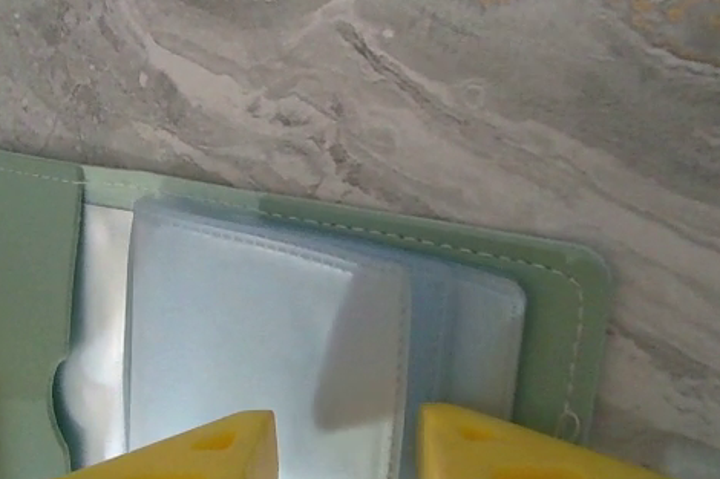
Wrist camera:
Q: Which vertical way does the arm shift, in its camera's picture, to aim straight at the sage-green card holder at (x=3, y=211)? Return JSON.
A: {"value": "up"}
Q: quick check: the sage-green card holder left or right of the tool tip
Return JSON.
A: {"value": "left"}
